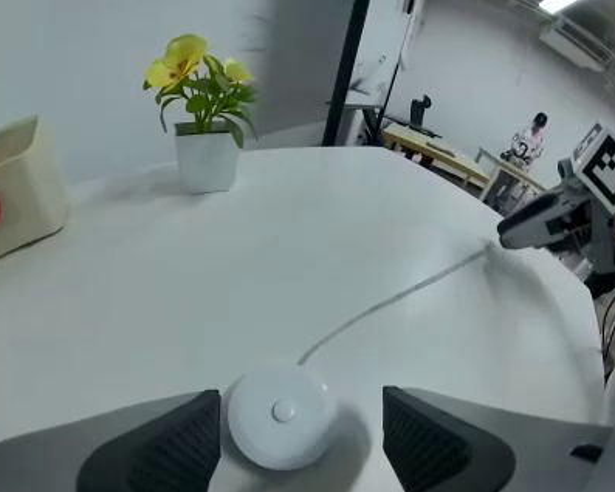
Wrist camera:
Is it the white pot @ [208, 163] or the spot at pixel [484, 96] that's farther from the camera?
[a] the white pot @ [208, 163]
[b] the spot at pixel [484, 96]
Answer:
b
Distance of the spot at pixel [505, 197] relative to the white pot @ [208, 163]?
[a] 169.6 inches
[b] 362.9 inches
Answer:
a
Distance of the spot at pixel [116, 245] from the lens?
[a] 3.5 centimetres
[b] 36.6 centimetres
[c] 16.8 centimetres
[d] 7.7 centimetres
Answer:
c
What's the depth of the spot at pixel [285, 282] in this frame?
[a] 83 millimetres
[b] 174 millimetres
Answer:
b
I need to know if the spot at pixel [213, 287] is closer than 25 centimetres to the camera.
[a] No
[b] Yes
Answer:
b
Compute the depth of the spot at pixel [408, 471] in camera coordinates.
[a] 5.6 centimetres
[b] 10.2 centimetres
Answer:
a
